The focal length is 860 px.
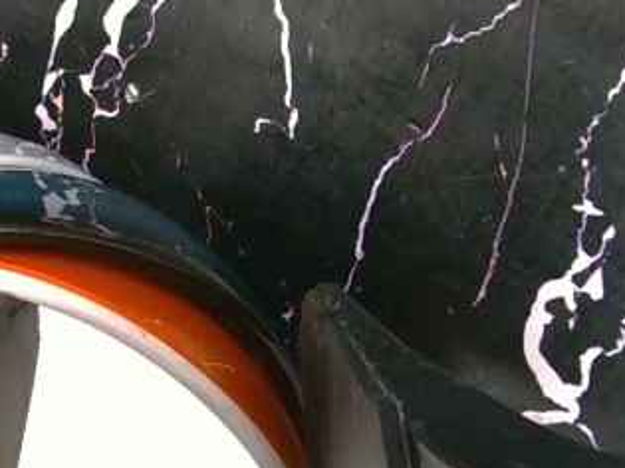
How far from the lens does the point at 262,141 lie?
0.201m

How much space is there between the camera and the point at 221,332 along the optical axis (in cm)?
13.7

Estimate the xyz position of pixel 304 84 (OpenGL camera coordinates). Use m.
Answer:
(-0.002, 0.034, -0.194)

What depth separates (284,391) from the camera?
5.61 inches

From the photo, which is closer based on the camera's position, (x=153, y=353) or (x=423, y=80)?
(x=153, y=353)

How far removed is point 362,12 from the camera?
0.609 ft

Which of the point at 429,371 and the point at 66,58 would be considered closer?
the point at 429,371

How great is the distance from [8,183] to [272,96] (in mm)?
74

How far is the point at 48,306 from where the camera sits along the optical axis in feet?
0.419

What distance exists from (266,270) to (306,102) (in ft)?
0.139

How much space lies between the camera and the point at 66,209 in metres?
0.141

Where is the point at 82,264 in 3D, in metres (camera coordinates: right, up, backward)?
(-0.036, -0.005, -0.133)

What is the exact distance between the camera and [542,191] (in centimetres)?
18.3

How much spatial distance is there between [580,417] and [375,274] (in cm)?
5.2

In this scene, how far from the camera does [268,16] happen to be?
19.3cm

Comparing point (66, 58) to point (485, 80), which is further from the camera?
point (66, 58)

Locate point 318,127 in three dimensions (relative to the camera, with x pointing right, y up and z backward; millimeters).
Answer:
(1, 24, -196)

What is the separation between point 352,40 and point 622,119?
2.23 inches

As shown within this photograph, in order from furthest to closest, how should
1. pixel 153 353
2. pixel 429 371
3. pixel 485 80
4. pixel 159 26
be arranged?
pixel 159 26 > pixel 485 80 > pixel 153 353 > pixel 429 371

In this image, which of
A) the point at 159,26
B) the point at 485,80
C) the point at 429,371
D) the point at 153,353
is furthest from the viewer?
the point at 159,26

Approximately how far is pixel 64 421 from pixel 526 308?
9.9 cm

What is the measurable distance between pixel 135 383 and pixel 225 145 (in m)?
0.080

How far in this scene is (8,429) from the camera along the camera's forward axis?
121 mm
